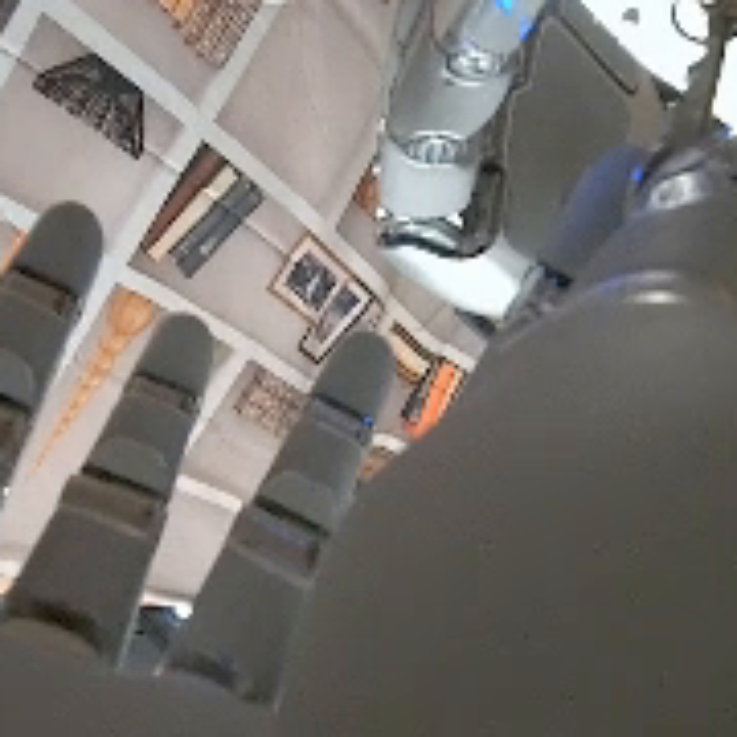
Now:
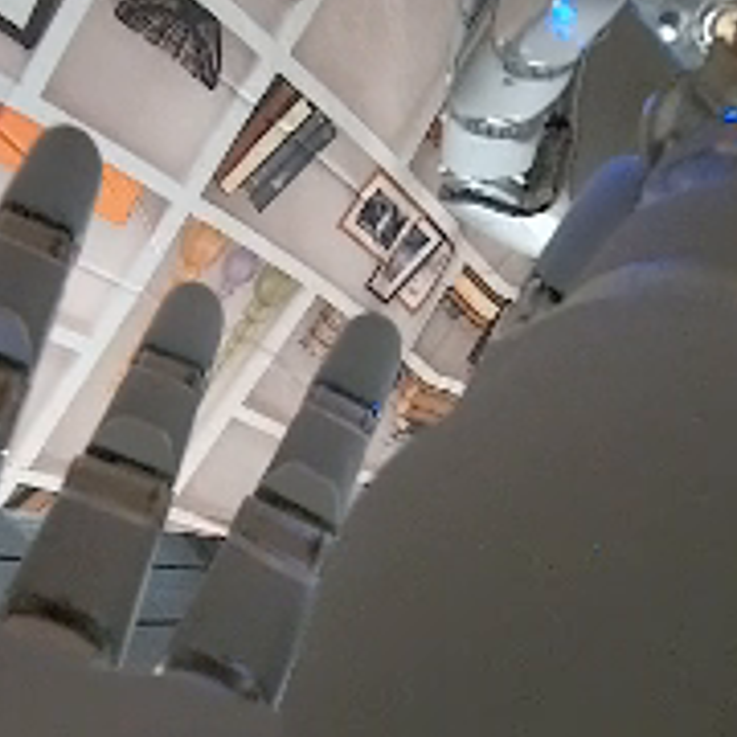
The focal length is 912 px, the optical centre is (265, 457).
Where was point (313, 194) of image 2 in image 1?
[241, 259]
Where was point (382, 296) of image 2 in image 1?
[314, 357]
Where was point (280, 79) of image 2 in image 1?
[205, 147]
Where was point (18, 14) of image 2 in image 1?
out of view
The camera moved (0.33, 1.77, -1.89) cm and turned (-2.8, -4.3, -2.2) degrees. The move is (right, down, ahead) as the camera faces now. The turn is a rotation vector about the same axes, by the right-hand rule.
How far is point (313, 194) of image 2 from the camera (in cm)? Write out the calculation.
In image 1: (241, 259)
Lens distortion: small, but non-square pixels can throw off triangulation
Depth ~ 91.3 cm
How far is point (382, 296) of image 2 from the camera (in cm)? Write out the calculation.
In image 1: (314, 357)
Lens distortion: small, but non-square pixels can throw off triangulation
Depth ~ 106.6 cm
